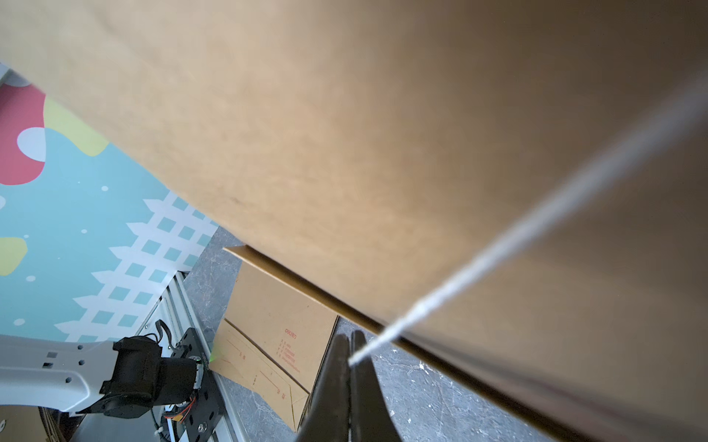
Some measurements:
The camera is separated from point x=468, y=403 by 23 cm.
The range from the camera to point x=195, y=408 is 40 cm.
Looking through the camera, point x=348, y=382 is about 8 cm away.
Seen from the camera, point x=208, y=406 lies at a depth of 39 cm.
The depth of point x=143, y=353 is 36 cm.
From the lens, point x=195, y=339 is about 49 cm away.
